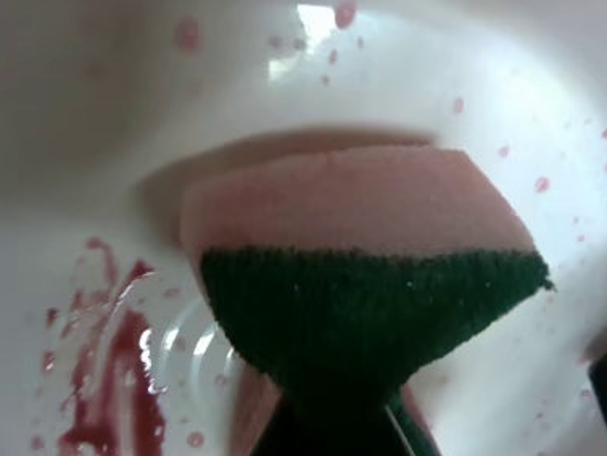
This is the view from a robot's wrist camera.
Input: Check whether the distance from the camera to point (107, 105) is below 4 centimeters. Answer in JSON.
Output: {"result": false}
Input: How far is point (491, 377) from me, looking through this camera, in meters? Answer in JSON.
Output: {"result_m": 0.129}
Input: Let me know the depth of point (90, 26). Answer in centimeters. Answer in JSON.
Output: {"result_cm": 8.0}
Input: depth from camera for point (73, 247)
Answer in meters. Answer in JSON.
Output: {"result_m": 0.098}
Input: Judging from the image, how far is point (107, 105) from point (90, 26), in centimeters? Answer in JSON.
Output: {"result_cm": 1.2}
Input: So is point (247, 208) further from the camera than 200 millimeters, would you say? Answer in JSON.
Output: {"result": false}
